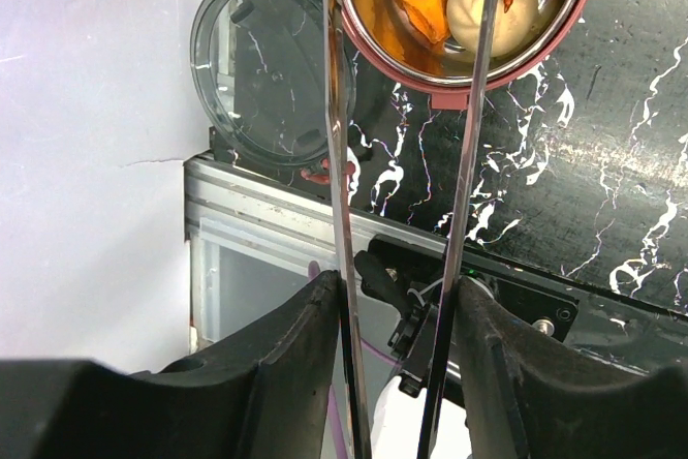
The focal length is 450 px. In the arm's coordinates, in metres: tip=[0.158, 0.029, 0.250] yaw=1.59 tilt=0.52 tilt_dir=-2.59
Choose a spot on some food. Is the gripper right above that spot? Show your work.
Food: at (514, 20)
Where the gripper would land: (481, 130)
Offset right in the image ≈ 0.020 m
Offset up in the image ≈ 0.081 m
Image right, in the arm's axes = (cos(yaw), sin(yaw)) = (cos(1.59), sin(1.59)) = (-0.019, 1.000)
Image up, in the arm's axes = (-sin(yaw), cos(yaw)) = (-1.000, -0.019)
Move = offset right * image right + offset up * image up = 0.020 * (-0.019, 1.000) + 0.081 * (-1.000, -0.019) = (-0.081, 0.018) m
Goal = tip + move = (0.158, 0.029) + (-0.081, 0.018) = (0.077, 0.047) m
Distance to move = sqrt((-0.081)^2 + 0.018^2) = 0.083 m
Lined up (within 0.02 m)? 0.083 >= 0.02, so no
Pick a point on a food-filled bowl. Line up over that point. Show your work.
Food-filled bowl: at (411, 14)
Where the gripper would land: (481, 130)
Offset right in the image ≈ -0.053 m
Offset up in the image ≈ 0.084 m
Image right, in the arm's axes = (cos(yaw), sin(yaw)) = (cos(1.59), sin(1.59)) = (-0.019, 1.000)
Image up, in the arm's axes = (-sin(yaw), cos(yaw)) = (-1.000, -0.019)
Move = offset right * image right + offset up * image up = -0.053 * (-0.019, 1.000) + 0.084 * (-1.000, -0.019) = (-0.083, -0.055) m
Goal = tip + move = (0.158, 0.029) + (-0.083, -0.055) = (0.075, -0.026) m
Distance to move = sqrt((-0.083)^2 + (-0.055)^2) = 0.100 m
Lined up before the move (within 0.02 m)? 0.100 >= 0.02, so no
